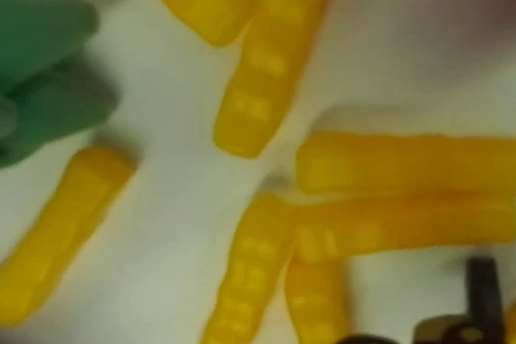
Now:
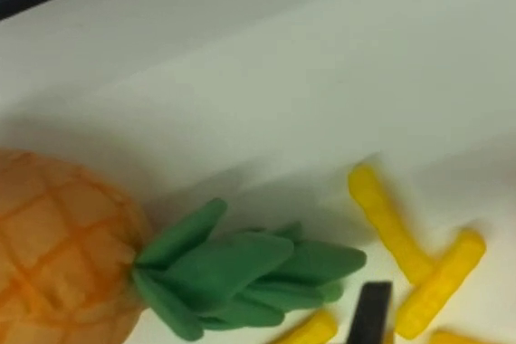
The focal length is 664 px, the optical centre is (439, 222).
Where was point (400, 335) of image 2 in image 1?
[228, 151]
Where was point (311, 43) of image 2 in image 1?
out of view
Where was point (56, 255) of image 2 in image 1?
out of view
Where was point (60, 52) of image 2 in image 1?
out of view
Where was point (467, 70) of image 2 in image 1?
out of view
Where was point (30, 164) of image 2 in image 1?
out of view
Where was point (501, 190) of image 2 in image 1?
out of view
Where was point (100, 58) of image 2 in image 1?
out of view
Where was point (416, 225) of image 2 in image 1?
out of view
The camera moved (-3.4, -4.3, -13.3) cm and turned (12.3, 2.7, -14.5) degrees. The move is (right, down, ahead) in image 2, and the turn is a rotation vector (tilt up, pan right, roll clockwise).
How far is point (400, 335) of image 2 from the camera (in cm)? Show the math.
Same point in image 1: (228, 151)
Lens distortion: small
With the camera's turn undone = (228, 151) rotated by (-12.3, -2.7, 14.5) degrees = (202, 237)
Parallax in x = 202 - 400 = -198 px
Pixels from centre = 202 - 439 = -237 px
Depth = (focal length * move right - pixels from centre * move ahead) / parallax = (664 * (-3.4) - (-237) * (-13.3)) / (-198) = (-2257.6 - 3152.1) / (-198) = -5409.7 / (-198) = 27.3 cm
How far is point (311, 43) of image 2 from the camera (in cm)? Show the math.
Same point in image 1: out of view, so can't triangulate
Estimated depth ≈ 26.8 cm
